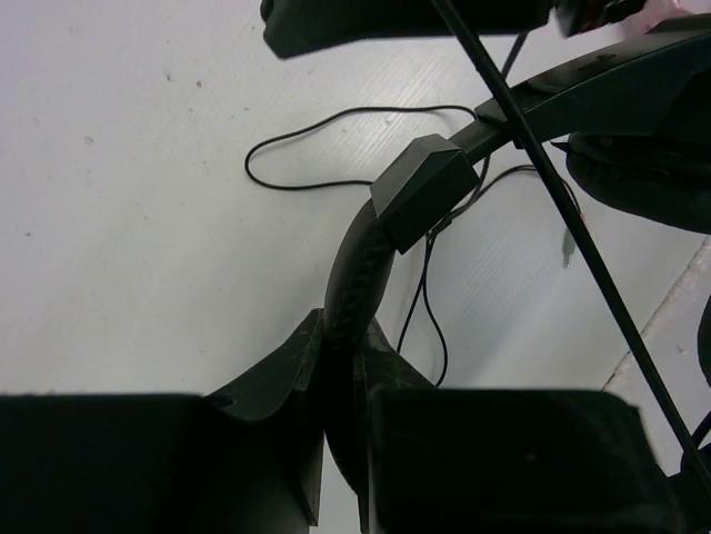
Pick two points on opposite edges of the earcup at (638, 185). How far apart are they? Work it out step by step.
Real span ≈ 2.1 cm
Edge pixels: (634, 214), (647, 138)
Apparent span = sqrt((647 - 634)^2 + (214 - 138)^2) = 77 px
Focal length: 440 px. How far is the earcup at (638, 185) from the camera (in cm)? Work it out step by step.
Depth = focal length * real span / apparent span = 440 * 2.1 / 77 = 12.0 cm
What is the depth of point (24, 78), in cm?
37.0
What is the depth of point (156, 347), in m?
0.39
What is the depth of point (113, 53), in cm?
37.6
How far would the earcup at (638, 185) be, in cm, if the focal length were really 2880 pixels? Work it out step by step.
Depth = focal length * real span / apparent span = 2880 * 2.1 / 77 = 78.5 cm
